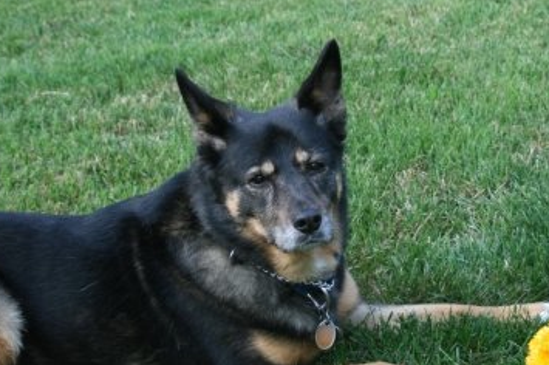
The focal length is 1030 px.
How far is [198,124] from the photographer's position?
386cm

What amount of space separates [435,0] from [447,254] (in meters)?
4.10

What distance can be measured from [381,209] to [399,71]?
1.95 m

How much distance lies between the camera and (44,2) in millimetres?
9353

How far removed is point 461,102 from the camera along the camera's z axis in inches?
232

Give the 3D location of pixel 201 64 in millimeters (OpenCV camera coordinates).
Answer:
(-490, -801, 7047)

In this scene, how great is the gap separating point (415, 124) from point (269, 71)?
1.50m

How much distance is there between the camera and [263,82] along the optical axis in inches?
260

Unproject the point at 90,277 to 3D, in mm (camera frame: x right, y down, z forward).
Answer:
(-683, 354, 3903)

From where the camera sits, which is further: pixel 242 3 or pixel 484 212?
pixel 242 3

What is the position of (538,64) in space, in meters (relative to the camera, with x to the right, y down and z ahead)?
(1.66, -0.75, 6.40)

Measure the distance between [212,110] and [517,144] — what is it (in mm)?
2112

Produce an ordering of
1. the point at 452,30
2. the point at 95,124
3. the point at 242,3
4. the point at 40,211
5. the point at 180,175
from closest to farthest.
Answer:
1. the point at 180,175
2. the point at 40,211
3. the point at 95,124
4. the point at 452,30
5. the point at 242,3

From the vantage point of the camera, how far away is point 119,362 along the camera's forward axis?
386 centimetres

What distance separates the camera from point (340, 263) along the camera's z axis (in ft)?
13.1

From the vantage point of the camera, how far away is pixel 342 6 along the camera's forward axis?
8268mm

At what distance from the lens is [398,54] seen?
6883 mm

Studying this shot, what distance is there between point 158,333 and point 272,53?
142 inches

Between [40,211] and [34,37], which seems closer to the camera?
[40,211]

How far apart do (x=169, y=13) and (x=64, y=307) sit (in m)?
5.06

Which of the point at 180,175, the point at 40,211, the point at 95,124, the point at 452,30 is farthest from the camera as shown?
the point at 452,30

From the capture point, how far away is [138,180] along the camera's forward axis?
17.9ft
